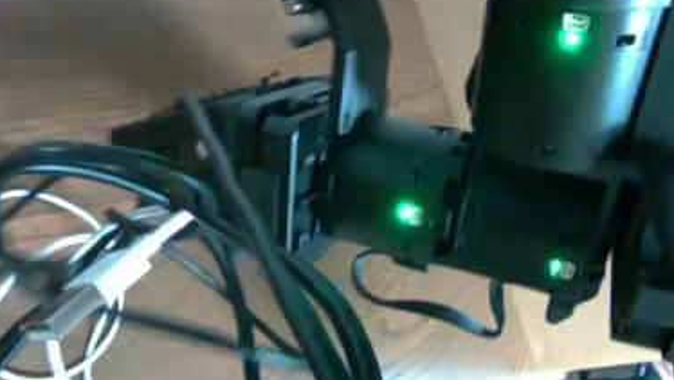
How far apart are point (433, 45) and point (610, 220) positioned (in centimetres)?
79.6

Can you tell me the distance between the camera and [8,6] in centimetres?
39.1

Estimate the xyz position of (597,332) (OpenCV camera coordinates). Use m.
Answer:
(0.430, 0.234, 0.923)

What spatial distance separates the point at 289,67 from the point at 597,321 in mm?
654

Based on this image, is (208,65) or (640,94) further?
(208,65)

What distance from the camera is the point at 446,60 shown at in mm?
949

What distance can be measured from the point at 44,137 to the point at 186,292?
0.463 feet

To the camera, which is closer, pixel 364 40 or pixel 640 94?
pixel 640 94

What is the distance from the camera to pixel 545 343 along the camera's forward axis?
971 millimetres

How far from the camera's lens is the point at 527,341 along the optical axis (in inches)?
38.84

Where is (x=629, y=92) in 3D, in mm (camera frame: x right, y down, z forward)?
(89, -29, 174)

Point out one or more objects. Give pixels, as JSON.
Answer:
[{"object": "silvery plug", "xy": [103, 283]}]

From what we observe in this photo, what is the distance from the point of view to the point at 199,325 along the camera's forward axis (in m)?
0.438

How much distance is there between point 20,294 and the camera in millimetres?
343

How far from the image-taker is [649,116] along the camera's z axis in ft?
0.581

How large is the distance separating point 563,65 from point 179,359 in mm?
340

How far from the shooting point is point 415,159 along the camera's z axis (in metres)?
0.223

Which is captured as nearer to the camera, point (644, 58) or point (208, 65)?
point (644, 58)
